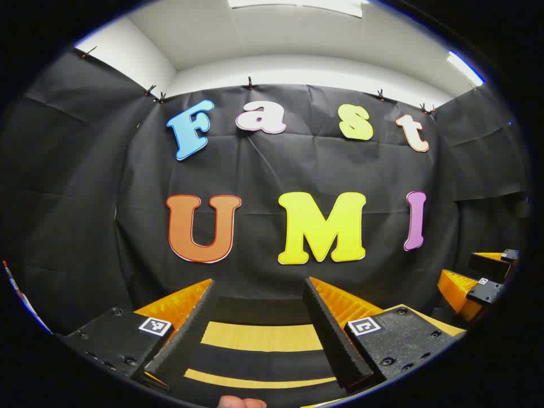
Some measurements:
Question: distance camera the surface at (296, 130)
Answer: 706 millimetres.

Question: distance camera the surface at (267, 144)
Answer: 687 millimetres.

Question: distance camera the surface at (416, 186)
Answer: 632 millimetres.

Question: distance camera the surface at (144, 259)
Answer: 579 millimetres.

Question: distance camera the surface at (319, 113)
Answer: 719 millimetres.

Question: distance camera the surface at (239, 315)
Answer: 564 millimetres.

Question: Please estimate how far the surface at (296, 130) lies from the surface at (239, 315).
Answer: 880 millimetres.

